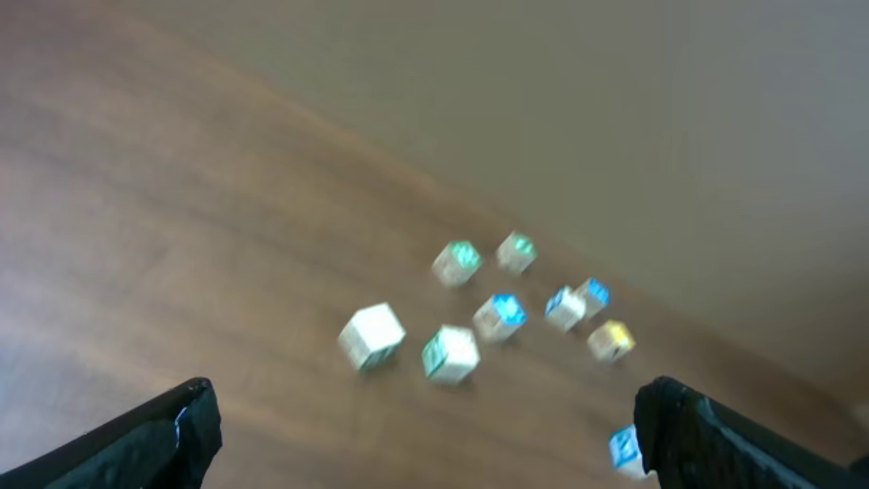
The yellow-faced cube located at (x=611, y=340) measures 4.8 cm across.
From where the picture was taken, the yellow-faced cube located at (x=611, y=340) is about 48.8 cm away.
